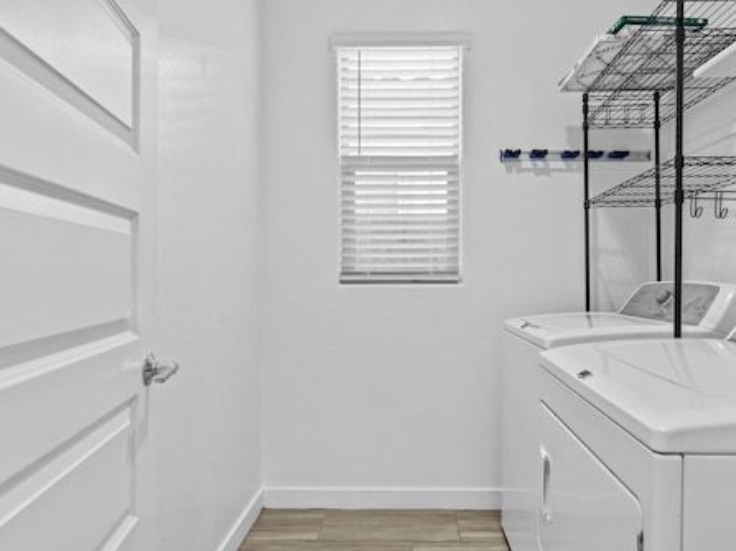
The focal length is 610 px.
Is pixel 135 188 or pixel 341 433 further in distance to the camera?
pixel 341 433

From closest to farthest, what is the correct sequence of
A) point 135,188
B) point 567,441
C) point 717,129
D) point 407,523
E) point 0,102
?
point 0,102, point 135,188, point 567,441, point 717,129, point 407,523

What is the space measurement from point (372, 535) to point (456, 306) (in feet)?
3.32

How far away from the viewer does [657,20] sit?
1764mm

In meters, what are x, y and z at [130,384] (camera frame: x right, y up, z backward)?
(-0.39, -0.18, -1.03)

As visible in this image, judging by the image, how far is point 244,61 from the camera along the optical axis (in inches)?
96.3

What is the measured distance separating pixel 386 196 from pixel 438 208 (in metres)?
0.24

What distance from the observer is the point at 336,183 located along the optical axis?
2.74m

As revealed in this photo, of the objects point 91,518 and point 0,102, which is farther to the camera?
point 91,518

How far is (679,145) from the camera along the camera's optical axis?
1626mm

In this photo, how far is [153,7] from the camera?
1.16 meters

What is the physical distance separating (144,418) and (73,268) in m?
0.38

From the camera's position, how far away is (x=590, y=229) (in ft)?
8.65

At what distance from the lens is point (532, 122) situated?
266 cm

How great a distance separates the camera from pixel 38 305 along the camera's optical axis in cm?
74

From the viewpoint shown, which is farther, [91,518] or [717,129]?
[717,129]

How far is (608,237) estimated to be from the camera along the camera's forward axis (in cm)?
263

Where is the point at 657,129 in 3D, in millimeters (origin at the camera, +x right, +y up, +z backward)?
(1174, 593, -2411)

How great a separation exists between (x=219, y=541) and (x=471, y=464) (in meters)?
1.12

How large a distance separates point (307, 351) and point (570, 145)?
4.86ft

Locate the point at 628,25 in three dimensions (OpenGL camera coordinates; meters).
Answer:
(0.80, 0.77, -1.84)

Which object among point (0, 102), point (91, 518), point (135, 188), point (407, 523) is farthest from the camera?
point (407, 523)

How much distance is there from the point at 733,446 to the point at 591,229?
2016mm
